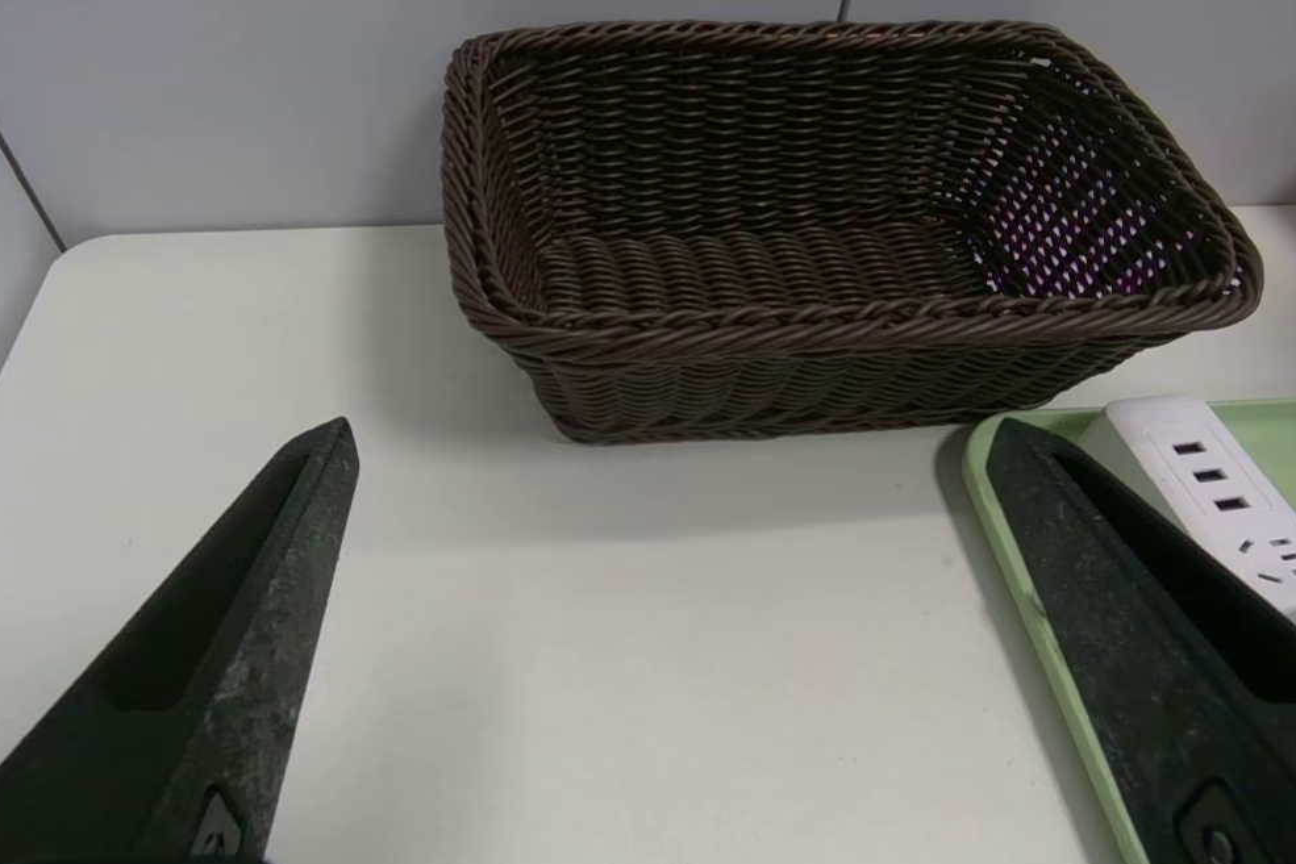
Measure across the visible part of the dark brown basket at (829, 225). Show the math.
Real span ≈ 29.7 cm
Edge pixels: (447, 238), (1227, 209)
Span in the image = √((1227 - 447)² + (238 - 209)²) = 781 px
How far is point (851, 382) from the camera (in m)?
0.334
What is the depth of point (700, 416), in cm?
35.6
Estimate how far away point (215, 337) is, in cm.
41.0
